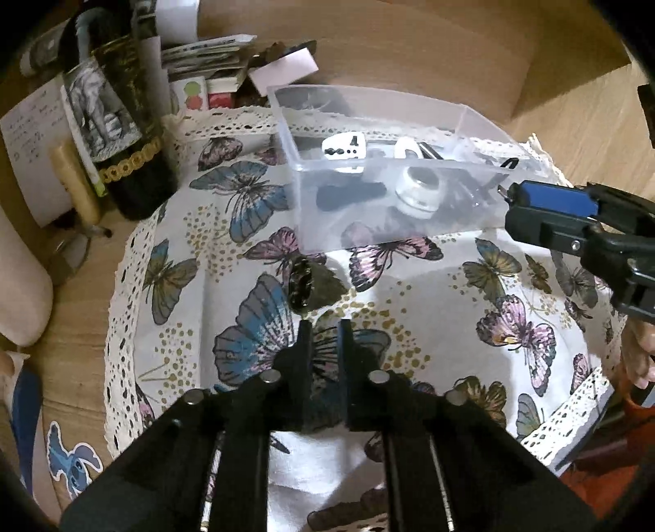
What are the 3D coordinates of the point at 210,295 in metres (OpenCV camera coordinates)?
(-0.072, 0.019, 0.141)

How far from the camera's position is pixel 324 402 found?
11.3 centimetres

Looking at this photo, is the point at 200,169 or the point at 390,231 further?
the point at 200,169

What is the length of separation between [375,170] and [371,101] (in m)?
0.17

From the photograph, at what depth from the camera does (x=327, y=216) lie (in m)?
0.14

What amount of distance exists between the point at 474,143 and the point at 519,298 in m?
0.21

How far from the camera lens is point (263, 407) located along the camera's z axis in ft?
0.21

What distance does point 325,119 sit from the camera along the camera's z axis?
246mm

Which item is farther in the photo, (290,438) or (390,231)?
(390,231)

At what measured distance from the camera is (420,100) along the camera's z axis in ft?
0.77

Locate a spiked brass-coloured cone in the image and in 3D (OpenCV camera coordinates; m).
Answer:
[311,282], at (-0.009, 0.011, 0.148)

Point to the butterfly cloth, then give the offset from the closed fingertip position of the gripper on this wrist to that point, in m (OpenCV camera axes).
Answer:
(450, 327), offset (0.081, 0.007, 0.016)

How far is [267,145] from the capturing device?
0.774ft

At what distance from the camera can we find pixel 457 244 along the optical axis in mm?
191

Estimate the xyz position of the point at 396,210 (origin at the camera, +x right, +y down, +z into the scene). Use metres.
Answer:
(0.044, -0.034, 0.154)

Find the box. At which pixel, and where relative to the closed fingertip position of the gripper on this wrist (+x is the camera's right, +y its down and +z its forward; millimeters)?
(369, 217), offset (26, -63, 21)

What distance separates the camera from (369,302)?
0.15 meters

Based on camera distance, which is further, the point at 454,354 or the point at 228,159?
the point at 228,159

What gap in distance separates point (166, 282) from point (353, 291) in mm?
125
